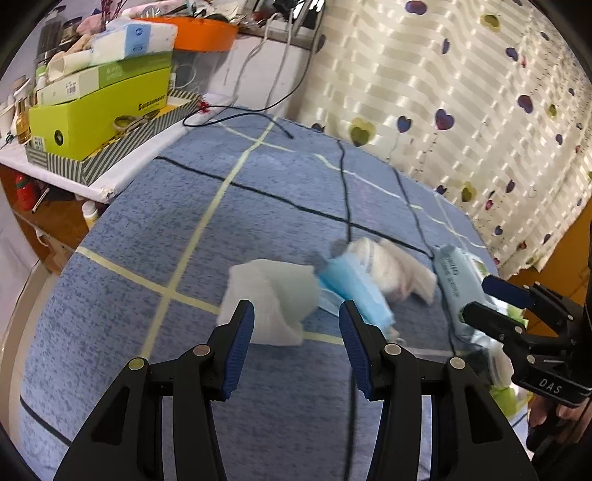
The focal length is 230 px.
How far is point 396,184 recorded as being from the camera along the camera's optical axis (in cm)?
46.9

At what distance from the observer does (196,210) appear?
22.0 cm

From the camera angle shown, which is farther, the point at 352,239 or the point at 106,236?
the point at 352,239

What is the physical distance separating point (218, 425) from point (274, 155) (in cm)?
35.4

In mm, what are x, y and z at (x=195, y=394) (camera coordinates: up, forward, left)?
(-44, 53, 29)

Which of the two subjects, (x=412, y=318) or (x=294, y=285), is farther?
(x=412, y=318)

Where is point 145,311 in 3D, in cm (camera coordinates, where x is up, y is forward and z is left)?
(-4.8, 14.2, 11.3)

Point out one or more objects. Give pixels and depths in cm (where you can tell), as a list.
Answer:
- balled white sock (380, 269): 20.8 cm
- black cable (237, 111)
- folded blue face mask (352, 292): 18.4 cm

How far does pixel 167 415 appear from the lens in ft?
0.339

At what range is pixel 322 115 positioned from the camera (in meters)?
0.477

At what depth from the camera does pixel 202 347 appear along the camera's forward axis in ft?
0.251

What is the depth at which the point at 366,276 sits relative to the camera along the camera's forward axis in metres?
0.186

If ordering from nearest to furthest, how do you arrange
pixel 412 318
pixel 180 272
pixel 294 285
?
pixel 294 285
pixel 180 272
pixel 412 318

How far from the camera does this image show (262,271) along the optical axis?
157mm

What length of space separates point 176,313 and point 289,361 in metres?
0.094

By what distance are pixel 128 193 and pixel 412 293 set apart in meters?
0.359

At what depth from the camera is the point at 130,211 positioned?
0.186 meters

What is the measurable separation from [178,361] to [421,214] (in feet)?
1.594
